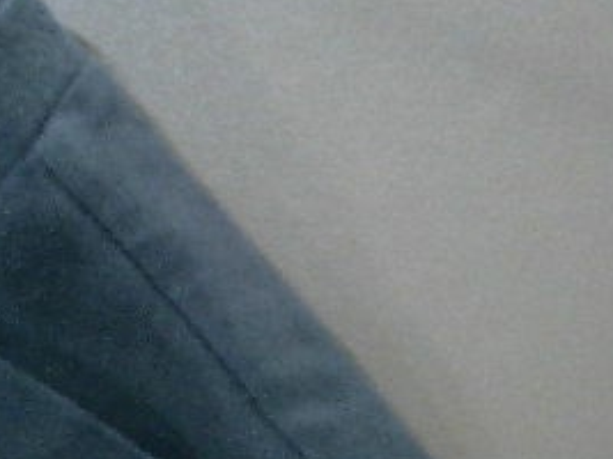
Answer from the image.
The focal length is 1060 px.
**Question:** How far is the spot at pixel x=549, y=448 from where the picture was taken?
**Answer:** I'd estimate 160 mm.

**Question:** Could you estimate how far the spot at pixel x=421, y=69 is from the camera?
**Answer:** About 167 mm.

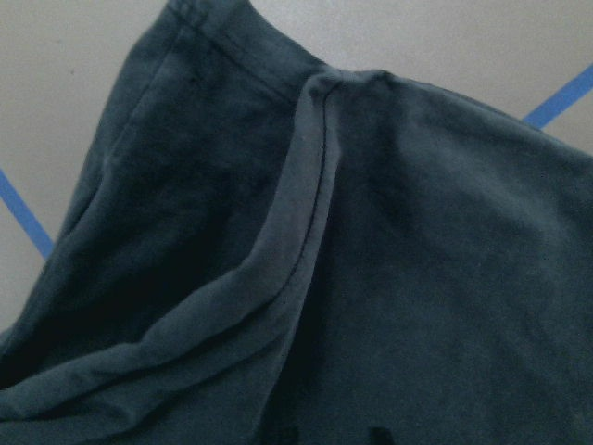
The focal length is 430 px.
**Question:** How far is the spot at pixel x=490, y=344 from where the picture was taken?
**Answer:** I'd estimate 200 mm.

**Question:** Could you estimate how far the spot at pixel x=574, y=263 is from the camera?
**Answer:** About 199 mm.

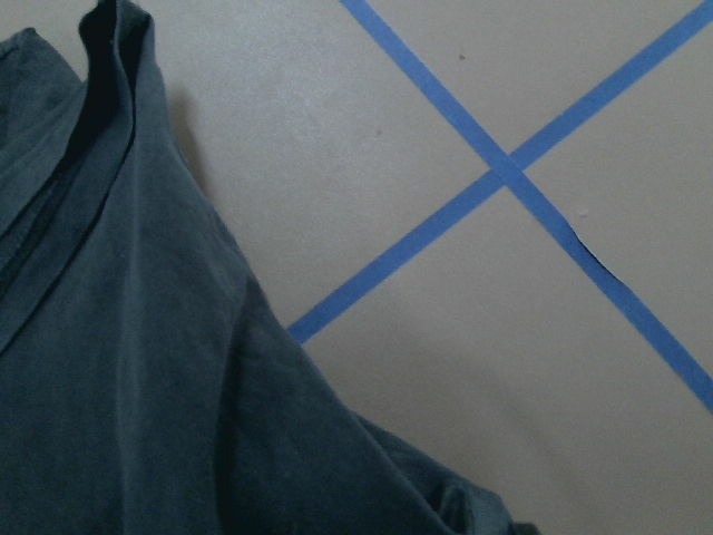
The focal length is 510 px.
**Question:** How far is the spot at pixel x=343, y=482 from where the picture was taken?
**Answer:** I'd estimate 185 mm.

**Question:** Could you estimate how far the spot at pixel x=420, y=400 is from the camera?
**Answer:** About 215 mm.

